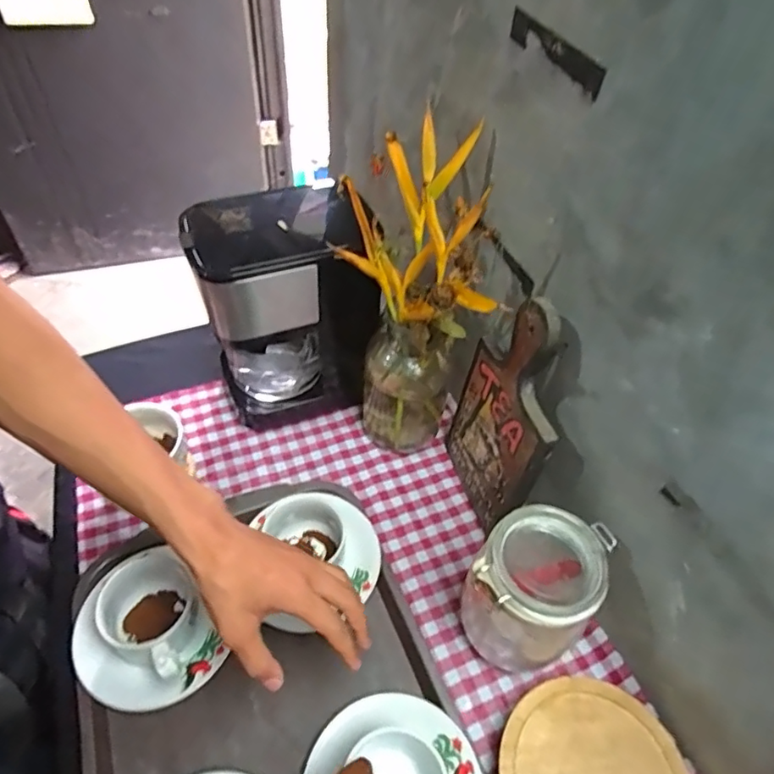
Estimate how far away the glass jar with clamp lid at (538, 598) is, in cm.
51.1
